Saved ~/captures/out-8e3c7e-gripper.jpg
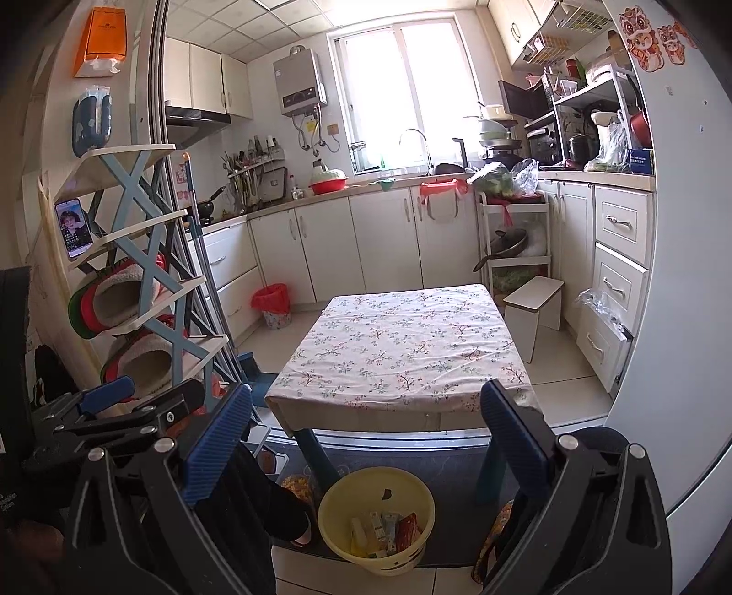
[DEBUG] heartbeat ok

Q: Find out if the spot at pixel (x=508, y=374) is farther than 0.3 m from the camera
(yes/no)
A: yes
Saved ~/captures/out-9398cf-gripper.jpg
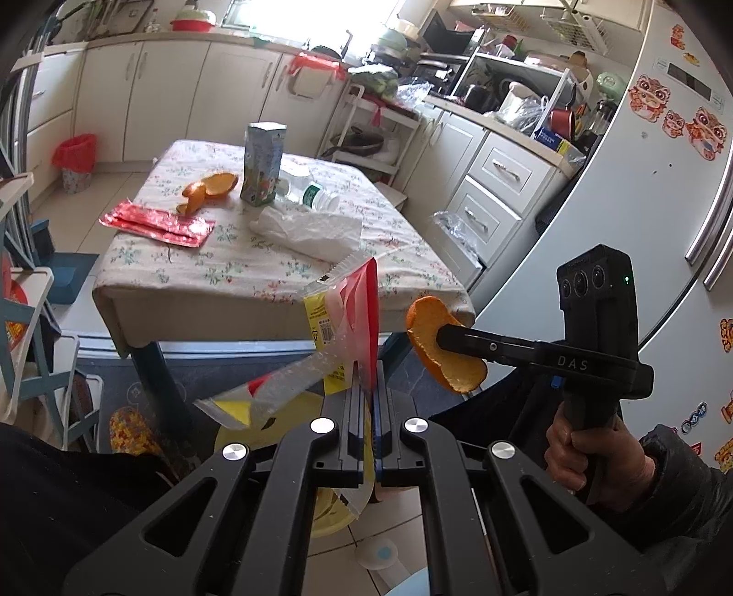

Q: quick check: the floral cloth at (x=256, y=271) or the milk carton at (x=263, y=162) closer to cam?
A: the floral cloth
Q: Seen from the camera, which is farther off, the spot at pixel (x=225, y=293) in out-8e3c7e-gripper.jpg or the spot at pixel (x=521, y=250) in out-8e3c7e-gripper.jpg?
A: the spot at pixel (x=225, y=293) in out-8e3c7e-gripper.jpg
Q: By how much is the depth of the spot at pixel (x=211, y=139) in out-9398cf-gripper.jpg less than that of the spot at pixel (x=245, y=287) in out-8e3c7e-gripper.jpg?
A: 0.63 m
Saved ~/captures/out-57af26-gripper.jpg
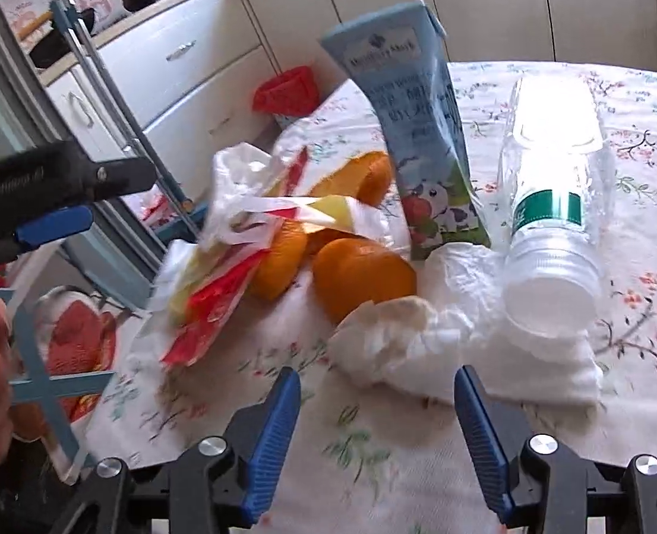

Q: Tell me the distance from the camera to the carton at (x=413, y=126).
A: 0.14 m
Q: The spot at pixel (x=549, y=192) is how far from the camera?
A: 0.13 m
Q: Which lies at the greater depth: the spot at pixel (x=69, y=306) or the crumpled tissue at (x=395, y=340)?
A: the spot at pixel (x=69, y=306)
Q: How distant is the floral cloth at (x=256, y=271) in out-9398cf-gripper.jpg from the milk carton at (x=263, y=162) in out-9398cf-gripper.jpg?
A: 0.18 m
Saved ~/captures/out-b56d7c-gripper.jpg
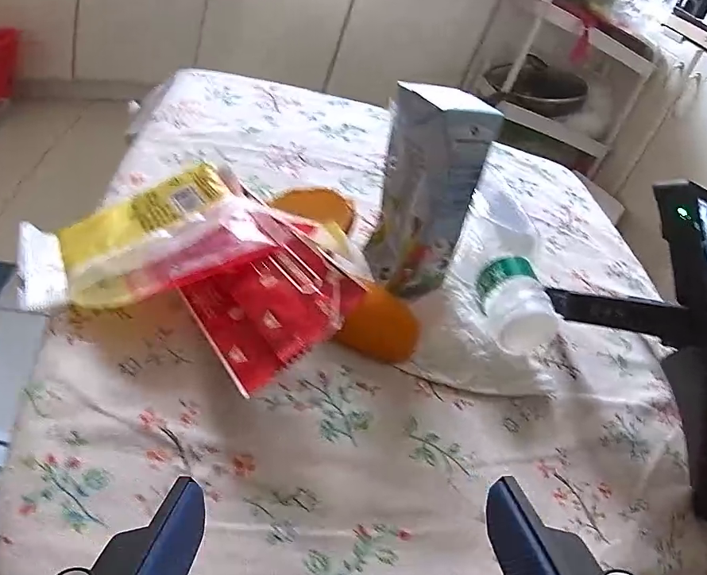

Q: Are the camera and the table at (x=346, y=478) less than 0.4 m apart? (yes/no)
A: yes
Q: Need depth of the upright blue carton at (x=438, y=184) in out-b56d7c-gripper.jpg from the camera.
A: 0.25 m
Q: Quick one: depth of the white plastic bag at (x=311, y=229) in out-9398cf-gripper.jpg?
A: 0.34 m
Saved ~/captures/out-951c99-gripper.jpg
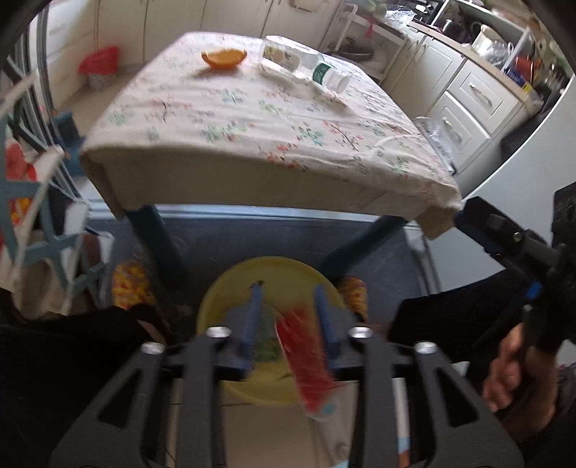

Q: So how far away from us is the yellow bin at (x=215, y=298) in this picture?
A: 0.28 m
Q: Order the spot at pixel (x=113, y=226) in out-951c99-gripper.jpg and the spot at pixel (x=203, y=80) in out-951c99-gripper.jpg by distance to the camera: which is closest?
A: the spot at pixel (x=203, y=80) in out-951c99-gripper.jpg
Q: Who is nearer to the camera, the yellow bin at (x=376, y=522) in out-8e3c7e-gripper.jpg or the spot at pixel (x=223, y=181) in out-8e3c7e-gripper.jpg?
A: the yellow bin at (x=376, y=522) in out-8e3c7e-gripper.jpg
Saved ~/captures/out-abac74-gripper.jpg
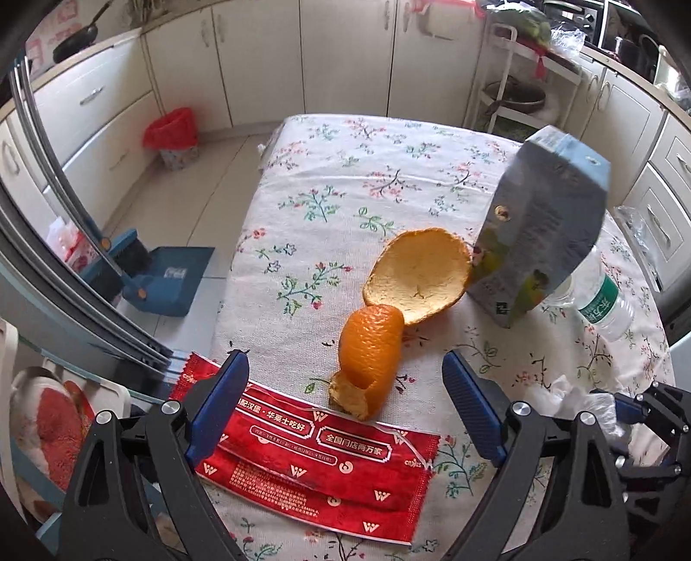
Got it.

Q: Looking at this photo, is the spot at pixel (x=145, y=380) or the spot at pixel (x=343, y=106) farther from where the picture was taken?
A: the spot at pixel (x=343, y=106)
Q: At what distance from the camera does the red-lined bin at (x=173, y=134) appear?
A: 0.83 m
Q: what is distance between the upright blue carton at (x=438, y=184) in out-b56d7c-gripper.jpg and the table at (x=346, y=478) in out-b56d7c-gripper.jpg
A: 0.15 m
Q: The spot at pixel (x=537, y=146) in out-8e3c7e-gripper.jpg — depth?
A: 1.36 m
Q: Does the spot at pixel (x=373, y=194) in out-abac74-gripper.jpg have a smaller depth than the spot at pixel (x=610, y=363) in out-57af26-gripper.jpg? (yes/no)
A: no
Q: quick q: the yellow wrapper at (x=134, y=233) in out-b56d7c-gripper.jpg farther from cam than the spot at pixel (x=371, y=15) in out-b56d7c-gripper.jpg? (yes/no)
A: no
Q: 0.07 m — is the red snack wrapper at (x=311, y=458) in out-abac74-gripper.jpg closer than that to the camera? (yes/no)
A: no
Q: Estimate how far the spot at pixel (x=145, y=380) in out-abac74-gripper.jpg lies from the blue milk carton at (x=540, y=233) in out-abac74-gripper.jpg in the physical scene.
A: 0.74 m
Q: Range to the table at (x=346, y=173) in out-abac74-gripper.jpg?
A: 0.24 m
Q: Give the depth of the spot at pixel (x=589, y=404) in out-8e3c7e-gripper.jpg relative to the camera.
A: 0.74 m
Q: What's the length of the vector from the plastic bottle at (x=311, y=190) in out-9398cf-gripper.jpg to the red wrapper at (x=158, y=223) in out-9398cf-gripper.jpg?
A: 0.23 m
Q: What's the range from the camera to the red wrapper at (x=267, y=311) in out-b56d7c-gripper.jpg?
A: 0.21 m
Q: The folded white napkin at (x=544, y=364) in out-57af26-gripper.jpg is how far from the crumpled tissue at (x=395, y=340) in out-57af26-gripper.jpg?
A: 0.06 m
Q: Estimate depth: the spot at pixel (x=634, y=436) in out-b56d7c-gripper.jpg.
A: 0.27 m
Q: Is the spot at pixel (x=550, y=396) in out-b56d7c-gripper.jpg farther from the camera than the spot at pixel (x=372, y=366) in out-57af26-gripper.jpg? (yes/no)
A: yes
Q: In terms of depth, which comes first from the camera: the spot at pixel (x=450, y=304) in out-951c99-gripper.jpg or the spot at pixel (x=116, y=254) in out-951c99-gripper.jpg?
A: the spot at pixel (x=450, y=304) in out-951c99-gripper.jpg
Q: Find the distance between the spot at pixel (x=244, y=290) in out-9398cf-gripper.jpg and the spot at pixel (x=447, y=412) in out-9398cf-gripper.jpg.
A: 0.38 m
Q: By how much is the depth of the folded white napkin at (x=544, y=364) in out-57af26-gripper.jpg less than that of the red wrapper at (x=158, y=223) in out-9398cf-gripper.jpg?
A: 0.15 m
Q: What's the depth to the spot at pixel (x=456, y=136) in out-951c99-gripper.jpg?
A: 0.64 m
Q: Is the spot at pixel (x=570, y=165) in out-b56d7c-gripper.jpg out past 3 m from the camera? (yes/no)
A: no
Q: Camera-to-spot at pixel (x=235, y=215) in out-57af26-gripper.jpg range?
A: 0.20 m
